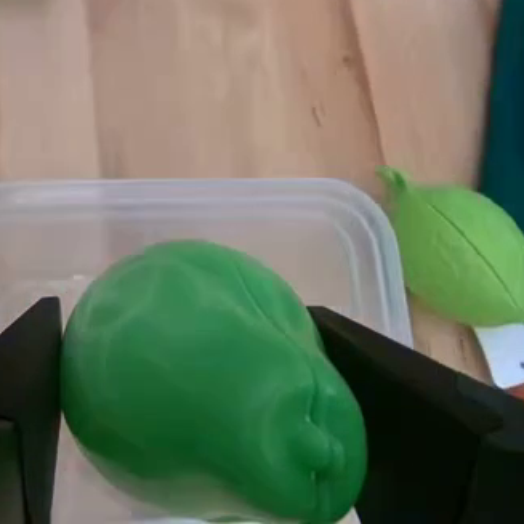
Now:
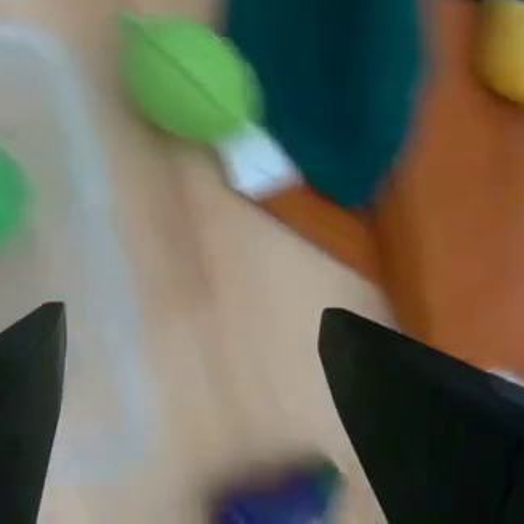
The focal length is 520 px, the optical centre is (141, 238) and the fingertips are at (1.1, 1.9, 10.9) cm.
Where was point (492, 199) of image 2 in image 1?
out of view
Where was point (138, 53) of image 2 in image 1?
[404, 212]
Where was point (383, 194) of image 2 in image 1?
out of view
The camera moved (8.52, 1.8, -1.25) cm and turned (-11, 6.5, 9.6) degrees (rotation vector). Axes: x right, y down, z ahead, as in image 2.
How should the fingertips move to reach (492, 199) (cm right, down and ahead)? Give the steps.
Match in image 1: out of view, so can't triangulate
Depth by eye ~ 28.2 cm
Right of the camera ~ 19.3 cm
Down from the camera ~ -2.2 cm
From the fingertips = (right, down, depth) - fingertips = (19.3, -2.2, 28.2) - (1.1, 1.9, 10.9) = (18.2, -4.1, 17.3) cm
Between the fingers? no
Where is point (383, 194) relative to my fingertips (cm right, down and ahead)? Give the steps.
Match in image 1: out of view, so can't triangulate
Depth by eye ~ 27.3 cm
Right of the camera = (x - centre x) * depth / focal length = (383 - 141) * 27.3 / 520 = 12.7 cm
Down from the camera = (y - centre y) * depth / focal length = (194 - 238) * 27.3 / 520 = -2.3 cm
From the fingertips = (right, down, depth) - fingertips = (12.7, -2.3, 27.3) - (1.1, 1.9, 10.9) = (11.6, -4.2, 16.4) cm
Between the fingers? no
